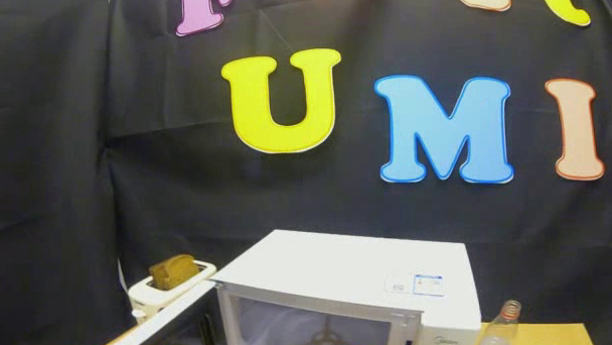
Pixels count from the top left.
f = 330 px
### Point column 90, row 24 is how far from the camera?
92.4 cm.

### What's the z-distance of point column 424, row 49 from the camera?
75.9 cm.

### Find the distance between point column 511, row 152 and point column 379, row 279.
54.2 cm.

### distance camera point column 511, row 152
70.2 cm.

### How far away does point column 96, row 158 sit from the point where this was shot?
92.0 cm.

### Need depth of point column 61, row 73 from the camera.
91.5 cm.

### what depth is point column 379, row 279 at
45.4 cm.

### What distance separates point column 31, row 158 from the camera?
87.0 cm.

